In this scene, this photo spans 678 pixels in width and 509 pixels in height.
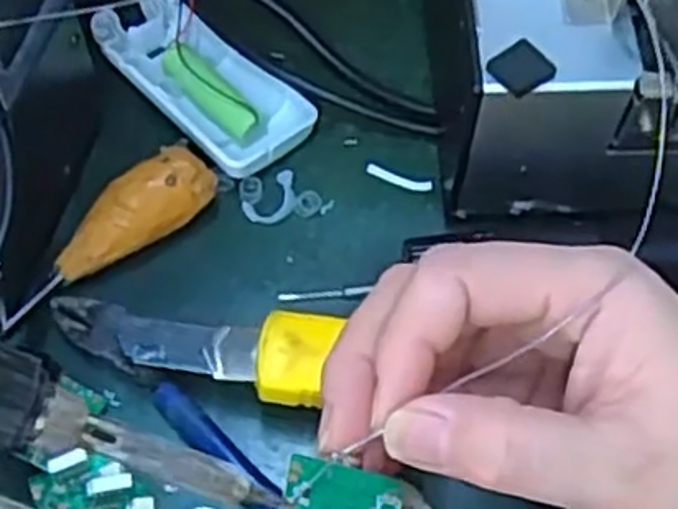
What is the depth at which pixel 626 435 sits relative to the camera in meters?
0.242

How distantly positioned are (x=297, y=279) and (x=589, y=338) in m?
0.135

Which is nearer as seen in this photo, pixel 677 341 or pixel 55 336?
pixel 677 341

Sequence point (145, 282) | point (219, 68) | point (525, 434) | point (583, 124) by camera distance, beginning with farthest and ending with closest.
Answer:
point (219, 68), point (145, 282), point (583, 124), point (525, 434)

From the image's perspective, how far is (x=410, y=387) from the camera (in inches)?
9.77

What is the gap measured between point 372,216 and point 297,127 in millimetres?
46

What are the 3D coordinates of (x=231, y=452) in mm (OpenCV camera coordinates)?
(-35, 65, 328)

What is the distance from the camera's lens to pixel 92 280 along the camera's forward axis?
0.355 m

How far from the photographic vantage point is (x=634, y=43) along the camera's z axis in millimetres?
307

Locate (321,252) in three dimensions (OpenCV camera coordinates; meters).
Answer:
(-0.006, -0.001, 0.367)

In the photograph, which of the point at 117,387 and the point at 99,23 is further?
the point at 99,23

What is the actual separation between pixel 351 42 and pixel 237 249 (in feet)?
0.337

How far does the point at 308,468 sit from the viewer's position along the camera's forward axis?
0.811 feet

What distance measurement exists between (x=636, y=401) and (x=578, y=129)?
10.7 centimetres

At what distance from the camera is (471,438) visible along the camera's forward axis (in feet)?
0.772

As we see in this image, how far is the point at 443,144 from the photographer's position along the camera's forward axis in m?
0.388

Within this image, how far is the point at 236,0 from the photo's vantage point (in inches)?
15.76

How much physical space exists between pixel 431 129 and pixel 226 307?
0.347ft

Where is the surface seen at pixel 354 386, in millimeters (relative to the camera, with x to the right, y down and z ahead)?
(4, 34, 255)

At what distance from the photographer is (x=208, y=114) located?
385 mm

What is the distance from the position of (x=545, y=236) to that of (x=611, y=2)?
0.098 meters

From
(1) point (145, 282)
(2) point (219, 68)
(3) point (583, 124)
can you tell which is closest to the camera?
(3) point (583, 124)

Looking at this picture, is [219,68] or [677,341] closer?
[677,341]
